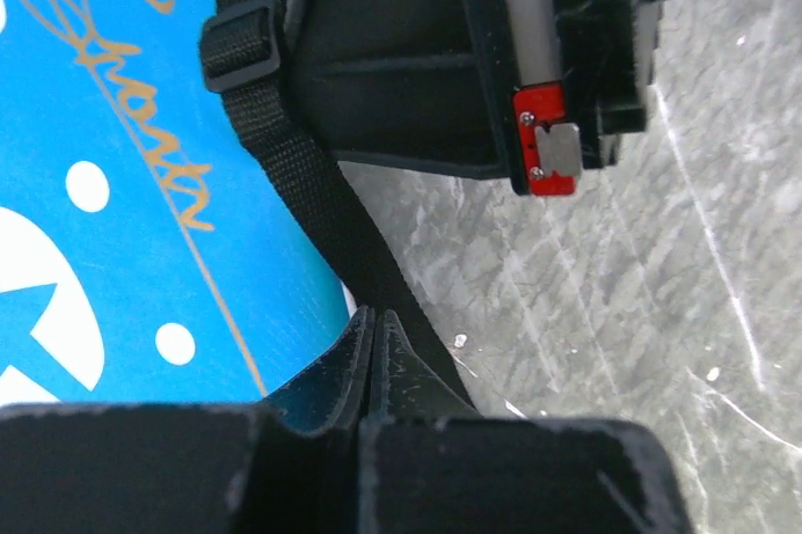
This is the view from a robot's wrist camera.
required lateral move for the strap @ (242, 46) = left
remaining fingertip advance to the strap @ (242, 46) (centimetres) = 3.0
